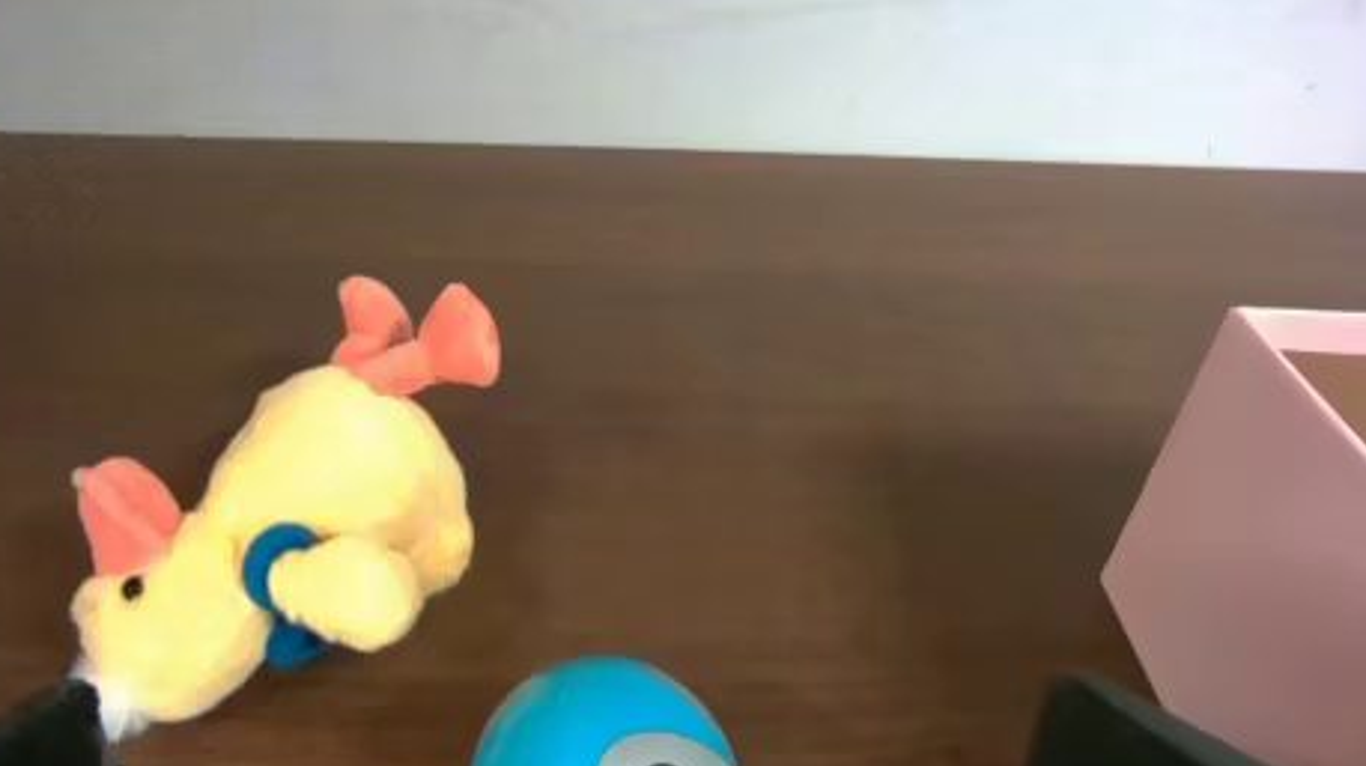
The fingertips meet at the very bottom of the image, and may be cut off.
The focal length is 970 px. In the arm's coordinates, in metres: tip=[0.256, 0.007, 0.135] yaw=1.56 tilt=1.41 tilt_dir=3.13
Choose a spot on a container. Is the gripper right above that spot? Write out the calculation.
Container: pixel (1295, 597)
Where the gripper would land: below the image
Error right in the image ~ 0.173 m
Error up in the image ~ 0.099 m
Image right, in the arm's axes = (cos(yaw), sin(yaw)) = (cos(1.56), sin(1.56)) = (0.011, 1.000)
Image up, in the arm's axes = (-sin(yaw), cos(yaw)) = (-1.000, 0.011)
Move = error right * image right + error up * image up = 0.173 * (0.011, 1.000) + 0.099 * (-1.000, 0.011) = (-0.097, 0.174) m
Target = tip + move = (0.256, 0.007) + (-0.097, 0.174) = (0.159, 0.181) m
Distance to move = sqrt((-0.097)**2 + 0.174**2) = 0.199 m
Lined up (within 0.02 m)? 0.199 >= 0.02, so no
